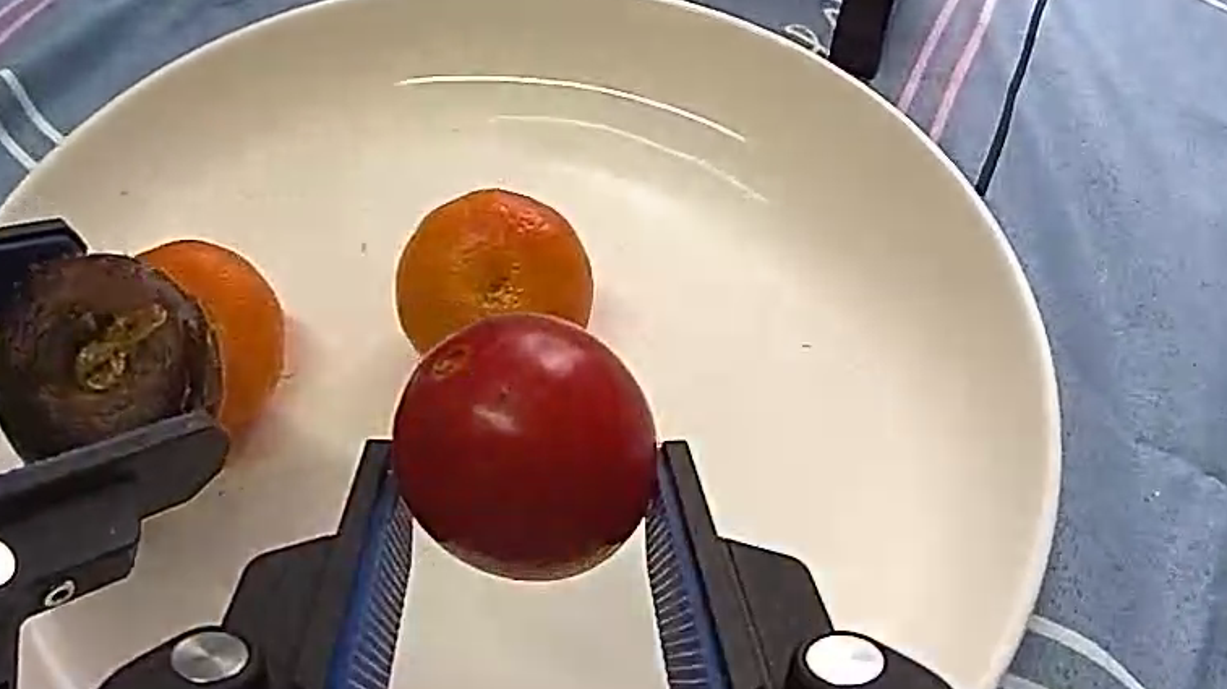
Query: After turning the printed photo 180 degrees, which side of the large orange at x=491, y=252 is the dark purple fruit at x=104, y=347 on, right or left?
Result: right
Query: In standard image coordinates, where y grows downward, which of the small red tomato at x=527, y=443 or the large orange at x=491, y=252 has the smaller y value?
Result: the large orange
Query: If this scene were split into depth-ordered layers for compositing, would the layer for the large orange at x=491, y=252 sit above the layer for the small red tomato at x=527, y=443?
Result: no
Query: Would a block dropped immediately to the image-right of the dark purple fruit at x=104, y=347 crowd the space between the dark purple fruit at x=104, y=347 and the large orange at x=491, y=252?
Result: yes
